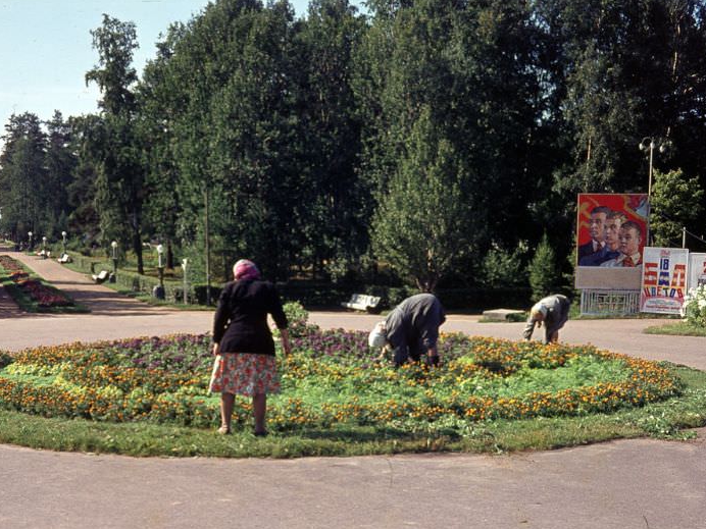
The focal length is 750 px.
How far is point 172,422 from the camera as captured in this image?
8.23 m

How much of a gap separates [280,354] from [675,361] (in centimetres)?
726

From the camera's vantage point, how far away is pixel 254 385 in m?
7.40

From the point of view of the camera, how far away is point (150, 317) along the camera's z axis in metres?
22.7

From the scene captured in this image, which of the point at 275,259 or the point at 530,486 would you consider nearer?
the point at 530,486

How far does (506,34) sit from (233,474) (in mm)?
32926

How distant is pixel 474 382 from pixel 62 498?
19.7ft

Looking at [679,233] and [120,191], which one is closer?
[679,233]

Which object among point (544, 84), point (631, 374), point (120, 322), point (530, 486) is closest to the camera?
point (530, 486)

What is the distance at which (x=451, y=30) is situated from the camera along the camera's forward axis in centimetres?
3489

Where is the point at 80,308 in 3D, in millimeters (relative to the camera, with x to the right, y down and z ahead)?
(-9880, 1588, 27234)

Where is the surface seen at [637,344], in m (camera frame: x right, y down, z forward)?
(6.16, 1.72, 16.29)

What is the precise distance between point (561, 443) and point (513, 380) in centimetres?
312

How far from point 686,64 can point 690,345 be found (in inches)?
451

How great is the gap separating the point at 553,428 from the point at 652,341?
32.0 feet

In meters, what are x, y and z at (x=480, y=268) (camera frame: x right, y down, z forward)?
(5.65, 0.18, 33.43)

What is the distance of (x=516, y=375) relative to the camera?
11.1 m

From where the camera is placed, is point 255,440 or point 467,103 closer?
point 255,440

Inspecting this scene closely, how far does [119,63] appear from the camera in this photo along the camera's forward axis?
4872 centimetres

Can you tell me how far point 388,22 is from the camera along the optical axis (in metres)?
35.2

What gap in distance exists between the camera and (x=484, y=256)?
113 ft

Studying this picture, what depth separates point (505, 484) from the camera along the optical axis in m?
6.24

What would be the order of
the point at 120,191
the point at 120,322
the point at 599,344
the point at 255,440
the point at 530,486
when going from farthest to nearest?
the point at 120,191
the point at 120,322
the point at 599,344
the point at 255,440
the point at 530,486
